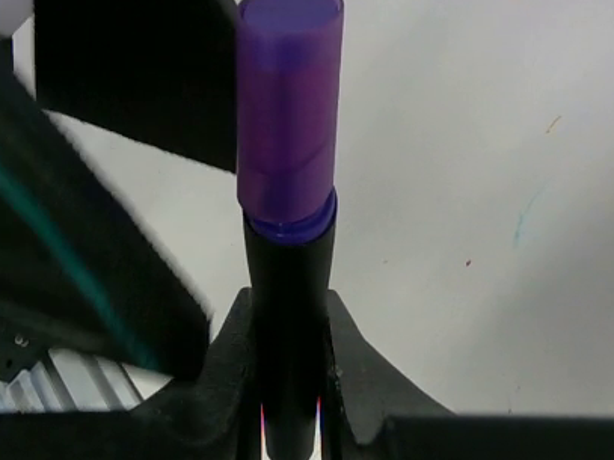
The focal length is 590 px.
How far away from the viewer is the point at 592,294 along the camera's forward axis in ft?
1.001

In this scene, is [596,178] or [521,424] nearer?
[521,424]

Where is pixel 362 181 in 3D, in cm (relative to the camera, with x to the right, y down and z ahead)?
(3.6, -3.1, 38.4)

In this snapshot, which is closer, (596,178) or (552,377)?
(552,377)

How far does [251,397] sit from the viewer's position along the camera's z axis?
8.4 cm

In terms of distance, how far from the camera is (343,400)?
82 mm

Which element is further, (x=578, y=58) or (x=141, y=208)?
(x=141, y=208)

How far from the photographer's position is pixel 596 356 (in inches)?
11.58

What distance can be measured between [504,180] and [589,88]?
0.074 metres

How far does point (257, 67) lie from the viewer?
0.079m

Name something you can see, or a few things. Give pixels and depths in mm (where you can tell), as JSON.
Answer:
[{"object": "stubby black marker", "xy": [288, 314], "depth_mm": 107}, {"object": "small see-through purple plastic cap", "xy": [291, 100]}]

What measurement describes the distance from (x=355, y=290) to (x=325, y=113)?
0.281 metres

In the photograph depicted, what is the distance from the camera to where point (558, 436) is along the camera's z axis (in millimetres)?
34

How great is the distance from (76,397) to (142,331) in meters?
0.378

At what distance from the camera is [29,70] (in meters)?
0.583

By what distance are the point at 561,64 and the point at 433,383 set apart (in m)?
0.208

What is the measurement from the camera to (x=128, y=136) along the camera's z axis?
0.485 ft

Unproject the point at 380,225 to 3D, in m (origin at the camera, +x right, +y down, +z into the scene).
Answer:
(0.046, -0.003, 0.368)
